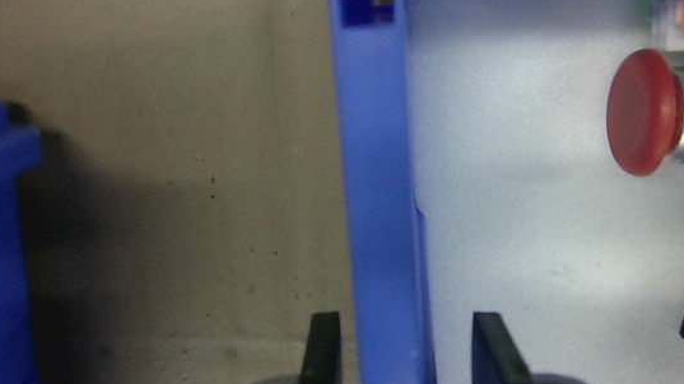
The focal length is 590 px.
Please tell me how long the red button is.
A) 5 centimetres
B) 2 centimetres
A
